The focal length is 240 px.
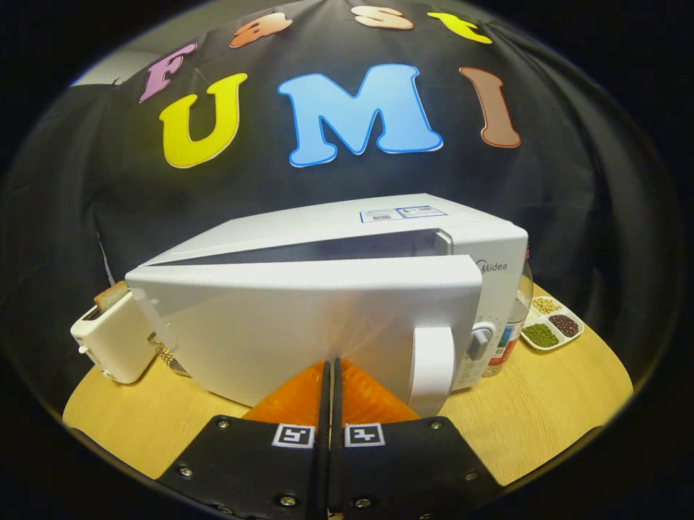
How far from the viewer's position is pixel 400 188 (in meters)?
0.505

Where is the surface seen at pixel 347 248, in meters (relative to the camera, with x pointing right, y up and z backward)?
(0.000, 0.010, -0.181)

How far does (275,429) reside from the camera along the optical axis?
0.195 ft

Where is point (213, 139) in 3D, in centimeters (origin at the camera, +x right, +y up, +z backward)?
(-34.6, 37.5, -47.5)

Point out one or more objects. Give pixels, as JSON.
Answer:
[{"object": "white toaster", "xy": [113, 339]}, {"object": "wooden table", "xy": [540, 412]}, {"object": "clear bottle", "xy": [515, 318]}, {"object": "white microwave", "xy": [366, 224]}]

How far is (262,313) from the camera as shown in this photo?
0.136m

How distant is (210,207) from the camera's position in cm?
54.7

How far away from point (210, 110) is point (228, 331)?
674 mm

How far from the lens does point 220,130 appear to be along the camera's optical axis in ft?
1.527

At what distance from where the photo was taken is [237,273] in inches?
5.42

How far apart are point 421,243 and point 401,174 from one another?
0.382 m

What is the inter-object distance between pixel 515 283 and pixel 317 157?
1.609 feet

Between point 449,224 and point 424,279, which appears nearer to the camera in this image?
point 424,279

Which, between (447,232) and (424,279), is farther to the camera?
(447,232)

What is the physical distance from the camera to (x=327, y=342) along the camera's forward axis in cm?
13.8

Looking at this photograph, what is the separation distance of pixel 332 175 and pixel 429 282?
46.9cm

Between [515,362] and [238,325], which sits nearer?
[238,325]

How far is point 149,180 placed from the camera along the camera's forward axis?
495 millimetres
